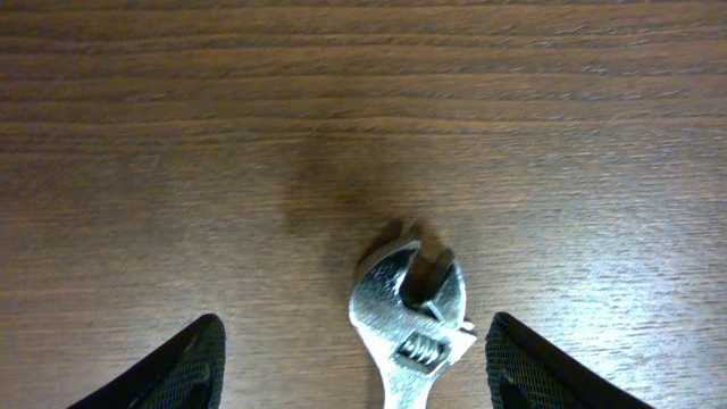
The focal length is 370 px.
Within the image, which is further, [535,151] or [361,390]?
[361,390]

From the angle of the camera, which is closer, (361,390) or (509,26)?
(509,26)

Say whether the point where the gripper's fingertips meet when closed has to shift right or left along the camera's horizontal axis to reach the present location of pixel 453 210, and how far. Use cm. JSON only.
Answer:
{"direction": "right", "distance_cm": 3.0}

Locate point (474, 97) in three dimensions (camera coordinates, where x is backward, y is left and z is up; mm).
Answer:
(-111, -33, 32)

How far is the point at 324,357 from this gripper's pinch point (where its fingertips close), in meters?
0.04

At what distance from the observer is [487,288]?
0.13m

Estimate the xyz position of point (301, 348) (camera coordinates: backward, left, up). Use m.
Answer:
(-0.132, 0.023, -0.051)

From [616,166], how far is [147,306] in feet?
0.54

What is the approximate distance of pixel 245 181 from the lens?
0.12 metres

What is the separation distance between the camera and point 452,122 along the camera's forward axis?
11.2cm

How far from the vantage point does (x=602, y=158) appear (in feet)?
0.38

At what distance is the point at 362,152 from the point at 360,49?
3.0 cm

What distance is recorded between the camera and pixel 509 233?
12.2cm

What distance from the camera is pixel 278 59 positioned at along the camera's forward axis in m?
0.11

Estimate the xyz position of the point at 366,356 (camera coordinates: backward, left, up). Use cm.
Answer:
(-13.3, -0.1, -5.5)

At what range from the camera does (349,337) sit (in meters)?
0.13

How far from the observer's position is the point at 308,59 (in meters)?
0.11

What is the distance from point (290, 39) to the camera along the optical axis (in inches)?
4.15

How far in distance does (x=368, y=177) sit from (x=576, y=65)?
7.0 cm

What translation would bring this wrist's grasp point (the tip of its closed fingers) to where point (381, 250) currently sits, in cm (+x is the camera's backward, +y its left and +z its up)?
(-2.3, -0.6, 1.9)

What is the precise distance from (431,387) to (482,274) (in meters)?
0.05

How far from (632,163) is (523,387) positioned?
3.44 inches

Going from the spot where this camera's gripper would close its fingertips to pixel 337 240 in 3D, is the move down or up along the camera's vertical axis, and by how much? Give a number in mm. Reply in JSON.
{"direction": "up", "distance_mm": 22}
